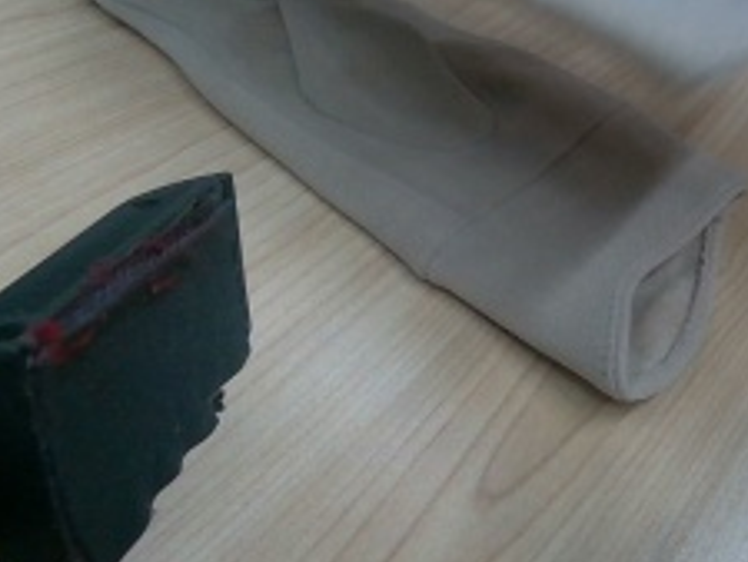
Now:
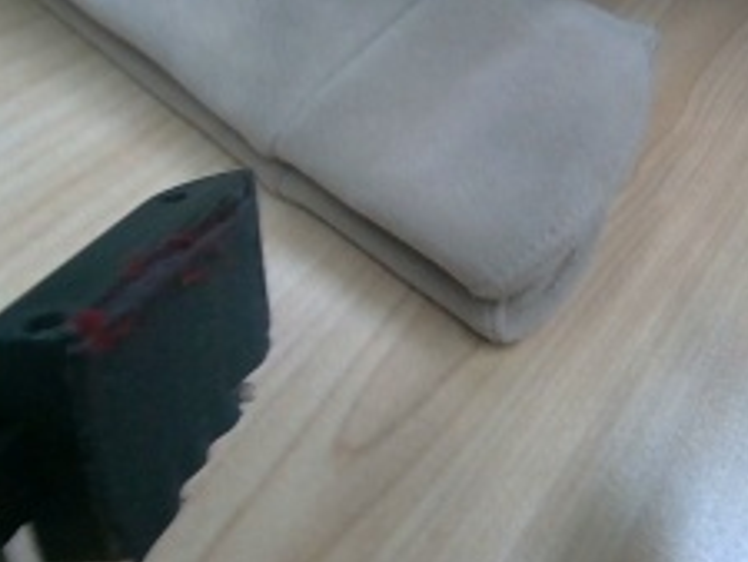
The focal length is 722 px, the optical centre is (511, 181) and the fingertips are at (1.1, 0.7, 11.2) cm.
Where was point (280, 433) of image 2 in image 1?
[431, 480]
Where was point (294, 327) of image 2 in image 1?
[438, 391]
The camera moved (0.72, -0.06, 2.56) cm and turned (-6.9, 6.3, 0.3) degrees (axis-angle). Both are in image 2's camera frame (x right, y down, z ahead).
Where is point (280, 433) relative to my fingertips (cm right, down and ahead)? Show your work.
In image 1: (431, 480)
Lens distortion: small
With the camera's turn undone = (431, 480) rotated by (6.9, -6.3, -0.3) degrees = (356, 387)
Parallax in x = 356 - 280 = 76 px
Pixels from centre = 356 - 511 = -155 px
Depth = (focal length * move right - pixels from centre * move ahead) / parallax = (722 * 0.72 - (-155) * 2.56) / 76 = (519.84 - (-396.8)) / 76 = 916.64 / 76 = 12.1 cm
Right of the camera = (x - centre x) * depth / focal length = (280 - 511) * 12.1 / 722 = -3.9 cm
Down from the camera = (y - centre y) * depth / focal length = (433 - 181) * 12.1 / 722 = 4.2 cm
Offset = (right, down, depth) - fingertips = (-3.9, 4.2, 12.1) - (1.1, 0.7, 11.2) = (-5.0, 3.5, 0.9) cm
Between the fingers? no
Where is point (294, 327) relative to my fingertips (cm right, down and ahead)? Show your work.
In image 1: (438, 391)
Lens distortion: small
With the camera's turn undone = (438, 391) rotated by (6.9, -6.3, -0.3) degrees = (360, 303)
Parallax in x = 360 - 294 = 66 px
Pixels from centre = 360 - 511 = -151 px
Depth = (focal length * move right - pixels from centre * move ahead) / parallax = (722 * 0.72 - (-151) * 2.56) / 66 = (519.84 - (-386.56)) / 66 = 906.4 / 66 = 13.7 cm
Right of the camera = (x - centre x) * depth / focal length = (294 - 511) * 13.7 / 722 = -4.1 cm
Down from the camera = (y - centre y) * depth / focal length = (327 - 181) * 13.7 / 722 = 2.8 cm
Offset = (right, down, depth) - fingertips = (-4.1, 2.8, 13.7) - (1.1, 0.7, 11.2) = (-5.2, 2.1, 2.5) cm
Between the fingers? no
